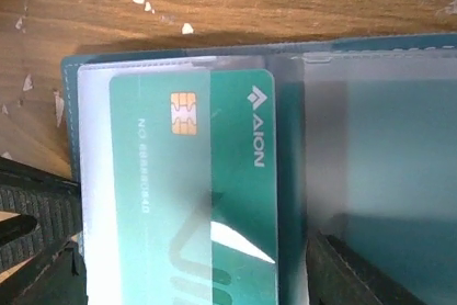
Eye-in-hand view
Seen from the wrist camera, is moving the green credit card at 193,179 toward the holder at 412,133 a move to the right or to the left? Right.
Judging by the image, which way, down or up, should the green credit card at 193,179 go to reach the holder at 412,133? Up.
